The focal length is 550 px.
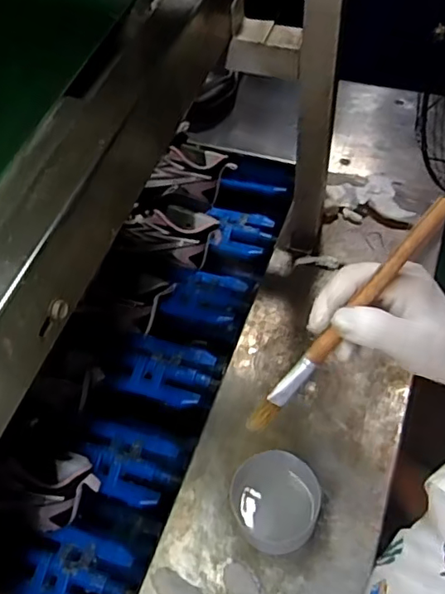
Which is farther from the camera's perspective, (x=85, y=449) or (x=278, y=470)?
(x=85, y=449)

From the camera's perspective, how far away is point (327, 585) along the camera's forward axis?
579 mm

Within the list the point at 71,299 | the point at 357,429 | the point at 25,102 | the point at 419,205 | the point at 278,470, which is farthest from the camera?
the point at 419,205

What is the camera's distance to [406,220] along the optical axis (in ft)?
2.800

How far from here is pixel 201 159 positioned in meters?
0.985

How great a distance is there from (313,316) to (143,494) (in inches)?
17.64

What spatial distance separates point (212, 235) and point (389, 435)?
16.66 inches

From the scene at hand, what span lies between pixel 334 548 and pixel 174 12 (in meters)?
0.579

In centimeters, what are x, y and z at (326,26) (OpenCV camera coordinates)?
(11.1, -28.8, 60.5)

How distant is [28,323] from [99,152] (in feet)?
0.463

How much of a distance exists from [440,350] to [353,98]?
810 mm

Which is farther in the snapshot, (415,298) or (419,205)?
(419,205)

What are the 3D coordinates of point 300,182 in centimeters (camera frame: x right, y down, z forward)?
(10.7, -15.6, 76.6)

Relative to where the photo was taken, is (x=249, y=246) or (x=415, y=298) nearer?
(x=415, y=298)

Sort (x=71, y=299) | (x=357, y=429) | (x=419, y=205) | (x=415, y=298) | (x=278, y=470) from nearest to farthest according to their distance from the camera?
(x=415, y=298) → (x=71, y=299) → (x=278, y=470) → (x=357, y=429) → (x=419, y=205)

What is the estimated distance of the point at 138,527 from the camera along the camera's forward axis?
0.854 meters

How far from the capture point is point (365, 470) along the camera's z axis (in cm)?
65.0

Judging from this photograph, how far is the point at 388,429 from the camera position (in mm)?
676

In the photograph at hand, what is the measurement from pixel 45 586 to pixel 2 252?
1.522 ft

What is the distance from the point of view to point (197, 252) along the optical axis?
89.3 cm

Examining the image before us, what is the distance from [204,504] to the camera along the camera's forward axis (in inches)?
25.29

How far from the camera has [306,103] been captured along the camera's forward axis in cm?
67.7

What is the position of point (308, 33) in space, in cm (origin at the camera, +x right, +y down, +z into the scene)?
(9.3, -28.4, 61.2)
